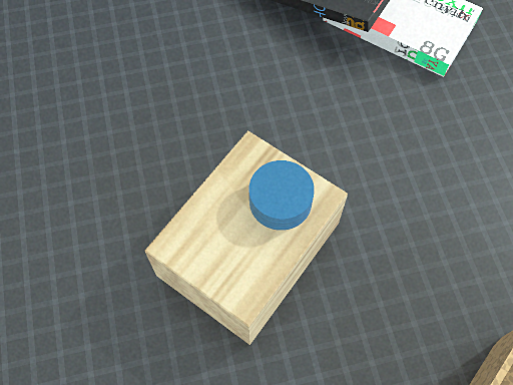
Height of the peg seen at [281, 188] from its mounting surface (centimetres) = 1.1
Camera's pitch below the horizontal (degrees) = 64
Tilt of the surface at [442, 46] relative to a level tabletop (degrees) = 0
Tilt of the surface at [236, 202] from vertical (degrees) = 90
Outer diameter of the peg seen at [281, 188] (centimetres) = 2.6
